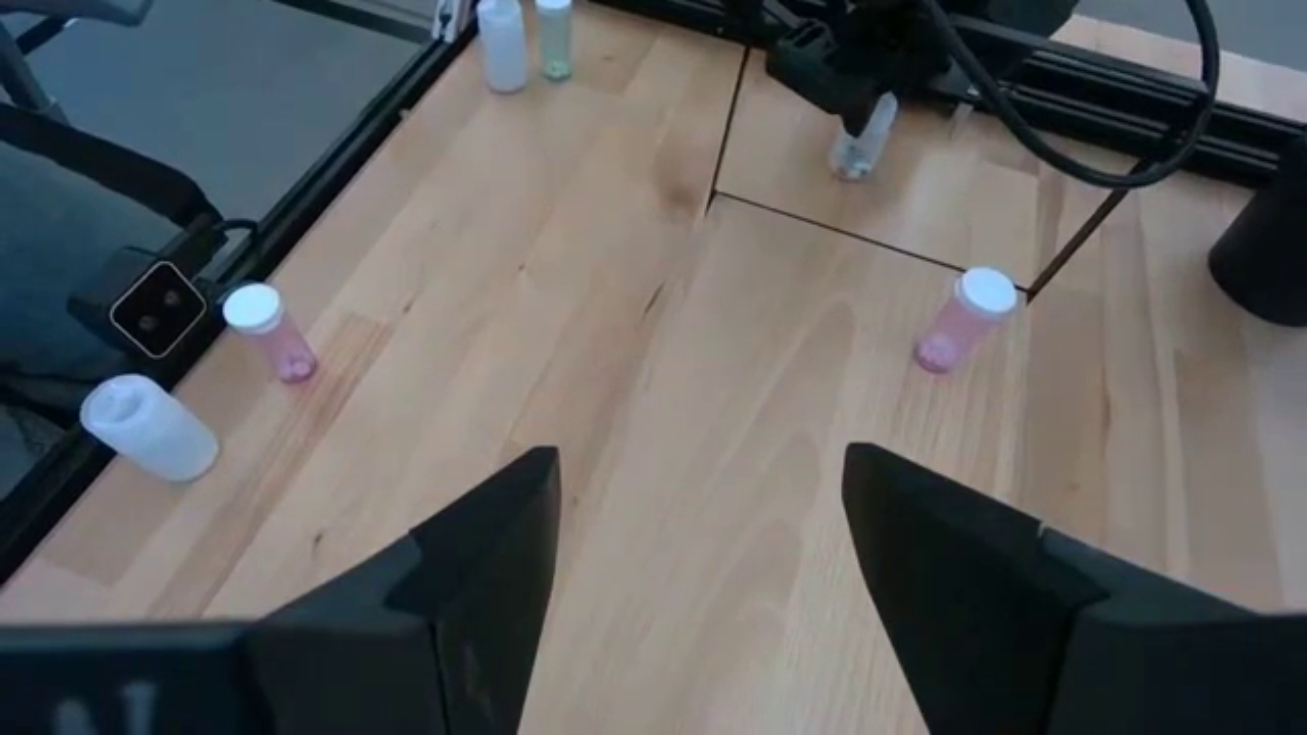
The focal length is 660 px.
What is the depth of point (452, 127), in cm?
49.7
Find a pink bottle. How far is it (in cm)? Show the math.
Position in the image: (956, 323)
Edge pixels: (917, 362), (1004, 275)
Apparent size = sqrt((1004 - 917)^2 + (362 - 275)^2) = 123 px
Actual size: about 6.4 cm
Distance from the camera = focal length * actual size / apparent size = 660 * 6.4 / 123 = 34.3 cm
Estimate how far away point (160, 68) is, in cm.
153.6
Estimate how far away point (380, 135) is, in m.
0.49
